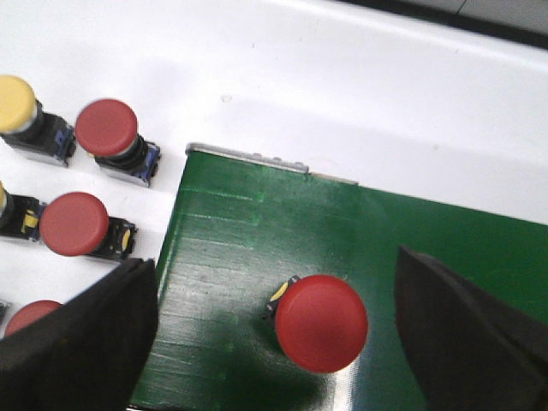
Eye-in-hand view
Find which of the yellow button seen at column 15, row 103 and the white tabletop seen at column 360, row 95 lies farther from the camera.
The white tabletop.
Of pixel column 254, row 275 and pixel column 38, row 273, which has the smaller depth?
Pixel column 254, row 275.
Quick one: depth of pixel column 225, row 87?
35.9 cm.
